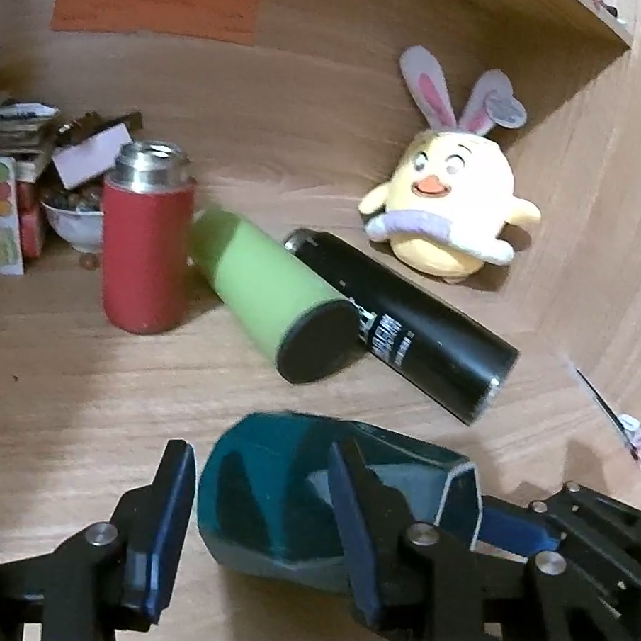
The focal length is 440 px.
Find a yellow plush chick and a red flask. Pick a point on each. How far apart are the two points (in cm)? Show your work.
Yellow plush chick: at (446, 202), depth ≈ 41.6 cm
Red flask: at (147, 190), depth ≈ 24.4 cm
Difference in the image plane ≈ 27.0 cm
Depth difference = 41.6 - 24.4 = 17.2 cm
Distance = √(difference in the image plane² + depth difference²) = √(27.0² + 17.2²) = 32.0 cm
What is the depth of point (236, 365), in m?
0.301
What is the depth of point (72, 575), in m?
0.065
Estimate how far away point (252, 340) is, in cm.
32.6
